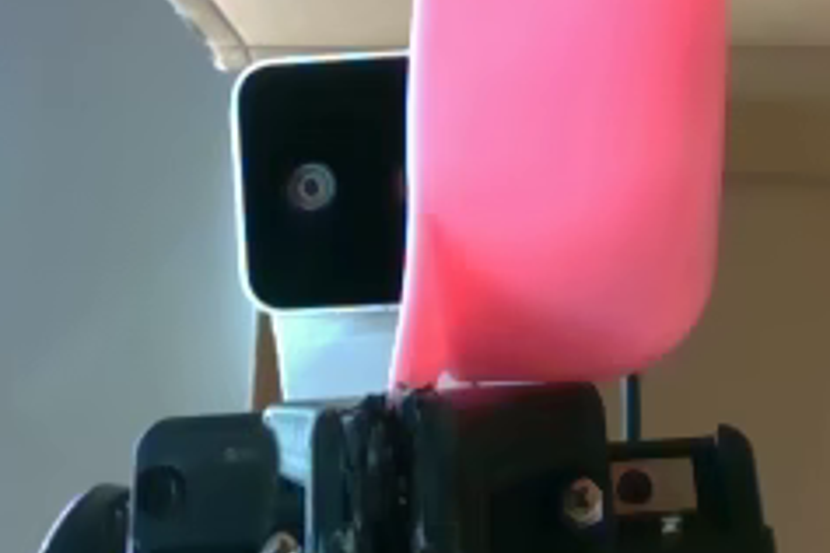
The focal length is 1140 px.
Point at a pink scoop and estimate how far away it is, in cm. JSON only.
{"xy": [562, 159], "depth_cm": 11.8}
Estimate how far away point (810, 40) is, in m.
0.878
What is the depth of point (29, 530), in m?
2.217
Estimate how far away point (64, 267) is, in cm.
223.8
